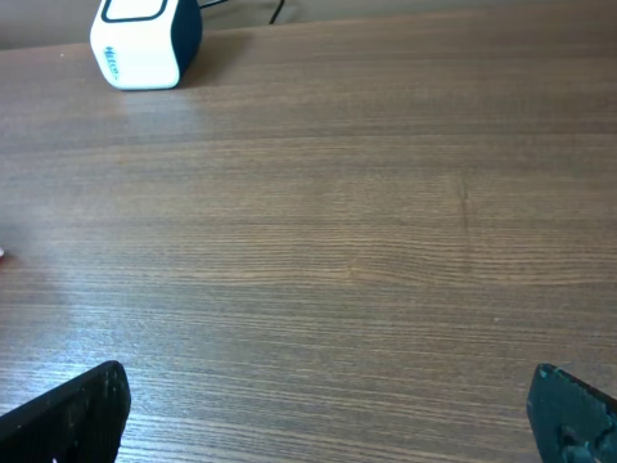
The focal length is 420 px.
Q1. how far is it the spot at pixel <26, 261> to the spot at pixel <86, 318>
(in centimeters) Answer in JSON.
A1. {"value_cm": 8.4}

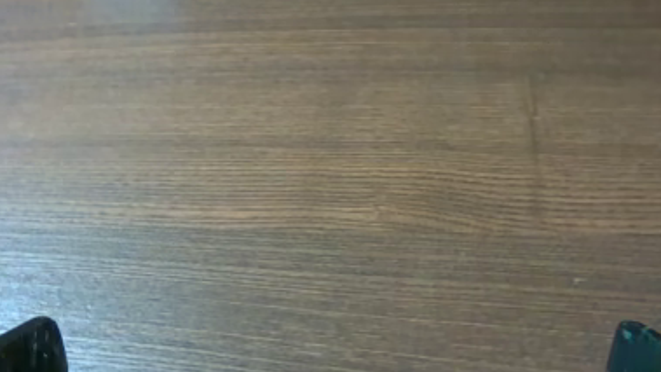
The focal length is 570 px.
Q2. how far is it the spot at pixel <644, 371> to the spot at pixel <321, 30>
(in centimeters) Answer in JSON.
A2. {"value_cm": 30.6}

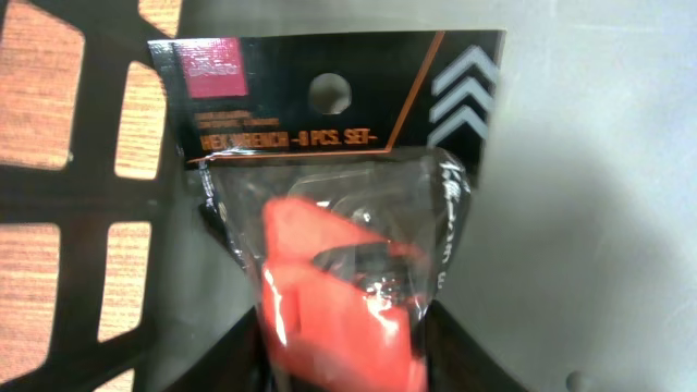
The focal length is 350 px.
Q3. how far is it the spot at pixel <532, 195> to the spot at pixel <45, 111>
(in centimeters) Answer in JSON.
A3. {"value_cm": 11.2}

